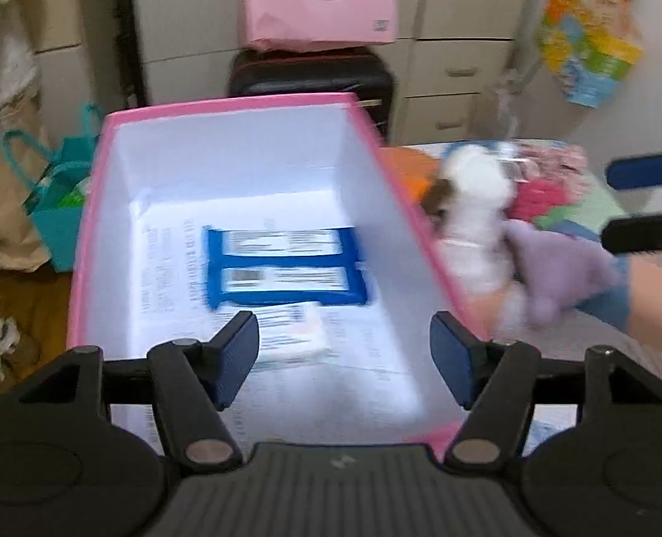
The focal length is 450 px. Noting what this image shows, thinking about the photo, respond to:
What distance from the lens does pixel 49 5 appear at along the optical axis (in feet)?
2.651

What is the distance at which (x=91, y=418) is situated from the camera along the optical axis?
0.068 meters

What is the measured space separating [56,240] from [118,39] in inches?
24.47

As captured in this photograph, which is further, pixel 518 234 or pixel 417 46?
pixel 417 46

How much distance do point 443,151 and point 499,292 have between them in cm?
20.3

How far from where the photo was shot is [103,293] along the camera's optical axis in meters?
0.262

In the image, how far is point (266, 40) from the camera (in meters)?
0.826

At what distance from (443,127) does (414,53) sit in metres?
0.315

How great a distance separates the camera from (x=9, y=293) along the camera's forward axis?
3.476ft

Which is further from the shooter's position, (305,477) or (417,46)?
(417,46)

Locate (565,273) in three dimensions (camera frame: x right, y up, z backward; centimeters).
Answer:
(20.3, -0.8, -35.9)

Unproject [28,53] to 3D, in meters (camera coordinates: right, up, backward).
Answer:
(-0.768, 0.513, -0.858)

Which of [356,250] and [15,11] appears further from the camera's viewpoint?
[15,11]

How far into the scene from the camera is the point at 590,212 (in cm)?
46.1

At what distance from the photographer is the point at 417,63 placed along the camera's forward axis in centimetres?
114.9

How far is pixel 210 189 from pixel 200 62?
0.718 m

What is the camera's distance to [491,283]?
365 millimetres

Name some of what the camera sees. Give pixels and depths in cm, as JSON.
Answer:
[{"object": "patterned bedspread", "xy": [572, 198], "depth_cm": 43.3}, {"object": "pink box", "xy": [92, 229], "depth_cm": 25.4}, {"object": "lilac plush", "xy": [557, 268], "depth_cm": 36.1}, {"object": "white plush", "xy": [475, 205], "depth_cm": 37.8}, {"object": "white packet", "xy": [289, 332], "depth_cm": 31.5}]
